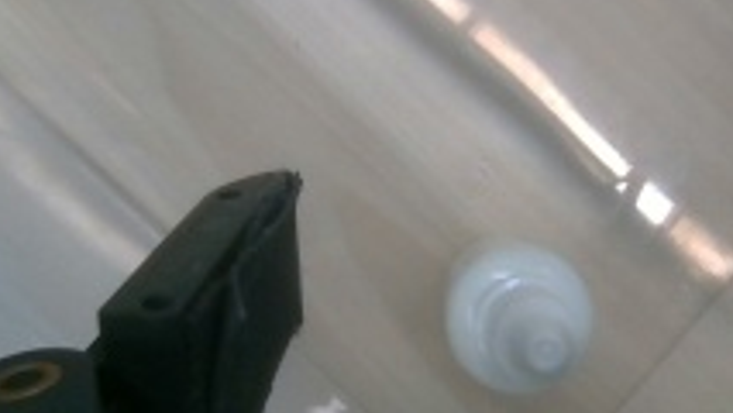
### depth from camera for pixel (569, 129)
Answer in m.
0.203 m.

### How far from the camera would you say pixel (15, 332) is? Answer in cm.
21.6 cm.

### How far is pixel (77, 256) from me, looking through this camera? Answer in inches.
8.4 in.

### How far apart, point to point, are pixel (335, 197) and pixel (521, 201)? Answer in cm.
5.1 cm.

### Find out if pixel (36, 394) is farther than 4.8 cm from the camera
Yes.

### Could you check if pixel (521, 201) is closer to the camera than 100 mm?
No.

